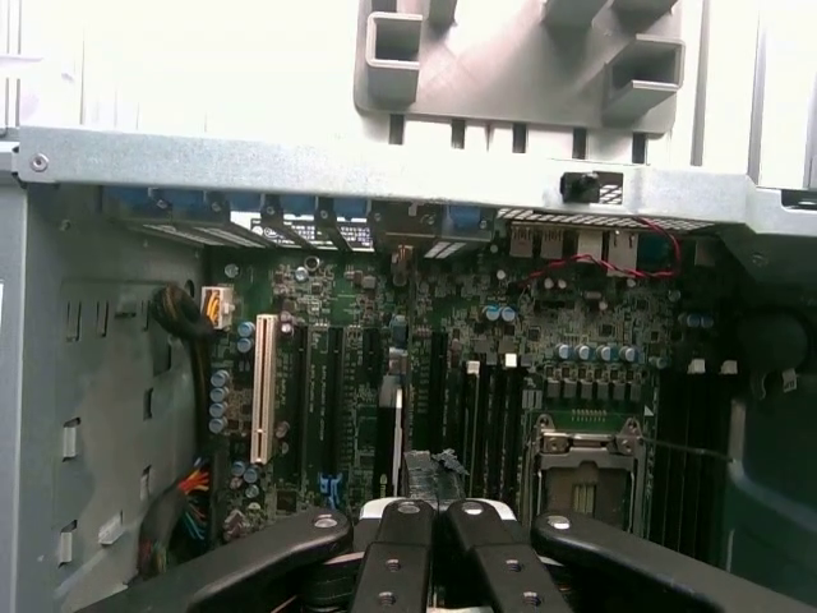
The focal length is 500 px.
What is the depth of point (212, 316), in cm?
26.9
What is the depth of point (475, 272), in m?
0.30
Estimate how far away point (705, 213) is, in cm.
15.7
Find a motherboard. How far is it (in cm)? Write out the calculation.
Position in the image: (498, 356)
Edge pixels: (210, 389), (661, 378)
Size in pixels = sqrt((661 - 210)^2 + (389 - 378)^2) = 451 px
True size: about 27.3 cm
Depth = focal length * true size / size in pixels = 500 * 27.3 / 451 = 30.3 cm
